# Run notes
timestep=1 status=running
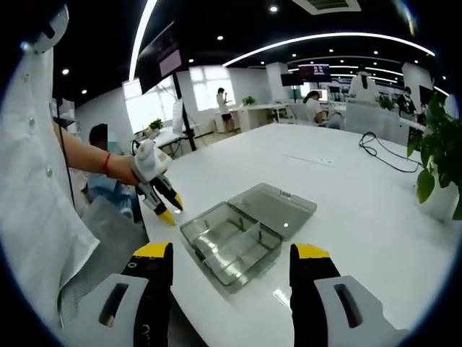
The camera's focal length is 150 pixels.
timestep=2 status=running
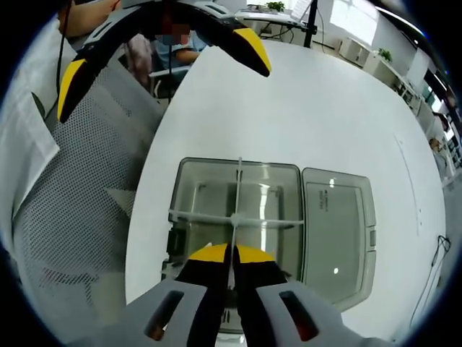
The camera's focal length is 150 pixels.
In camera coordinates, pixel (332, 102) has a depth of twenty-five centimetres.
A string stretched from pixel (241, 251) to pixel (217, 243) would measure six centimetres.
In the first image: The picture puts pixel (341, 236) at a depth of twenty-two centimetres.
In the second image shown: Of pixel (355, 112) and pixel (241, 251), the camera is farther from pixel (355, 112).
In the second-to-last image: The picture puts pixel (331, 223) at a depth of twenty-six centimetres.
